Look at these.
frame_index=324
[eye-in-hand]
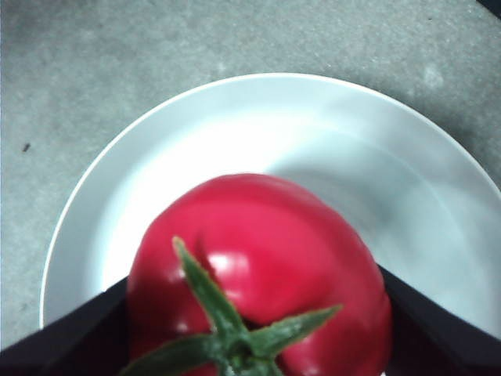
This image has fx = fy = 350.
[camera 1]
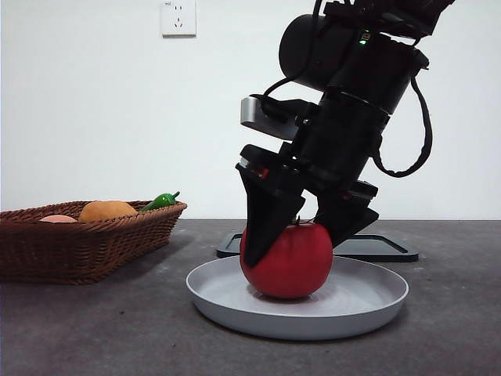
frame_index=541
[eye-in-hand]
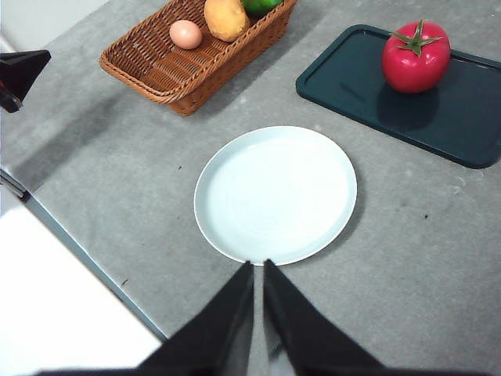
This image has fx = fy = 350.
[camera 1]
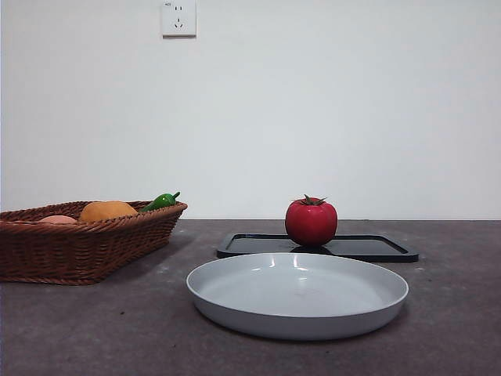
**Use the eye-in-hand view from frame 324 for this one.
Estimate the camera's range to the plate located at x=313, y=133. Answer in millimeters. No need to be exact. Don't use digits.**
One hundred forty-four millimetres.

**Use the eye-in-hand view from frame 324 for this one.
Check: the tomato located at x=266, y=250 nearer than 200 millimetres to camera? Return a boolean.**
True

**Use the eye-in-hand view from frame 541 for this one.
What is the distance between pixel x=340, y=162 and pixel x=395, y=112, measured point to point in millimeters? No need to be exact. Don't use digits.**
One hundred three millimetres.

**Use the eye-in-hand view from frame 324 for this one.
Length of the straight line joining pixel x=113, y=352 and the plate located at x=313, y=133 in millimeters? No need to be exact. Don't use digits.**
One hundred three millimetres.

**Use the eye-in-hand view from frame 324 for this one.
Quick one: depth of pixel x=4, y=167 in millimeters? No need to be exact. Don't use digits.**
One hundred seventy-eight millimetres.

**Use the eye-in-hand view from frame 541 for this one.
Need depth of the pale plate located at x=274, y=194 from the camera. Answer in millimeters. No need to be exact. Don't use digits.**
Four hundred ten millimetres.

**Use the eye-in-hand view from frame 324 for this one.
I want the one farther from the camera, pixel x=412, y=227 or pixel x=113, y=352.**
Pixel x=412, y=227.

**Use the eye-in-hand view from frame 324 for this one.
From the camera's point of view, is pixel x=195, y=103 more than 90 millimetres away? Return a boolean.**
True

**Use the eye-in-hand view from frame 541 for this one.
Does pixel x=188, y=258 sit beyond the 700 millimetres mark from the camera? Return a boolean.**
False

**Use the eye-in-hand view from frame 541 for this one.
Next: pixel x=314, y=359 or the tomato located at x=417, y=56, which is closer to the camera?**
Pixel x=314, y=359.

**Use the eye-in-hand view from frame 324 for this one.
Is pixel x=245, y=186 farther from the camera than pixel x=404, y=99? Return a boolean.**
False

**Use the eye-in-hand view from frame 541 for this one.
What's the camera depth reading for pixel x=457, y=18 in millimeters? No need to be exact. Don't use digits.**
Five hundred ten millimetres.

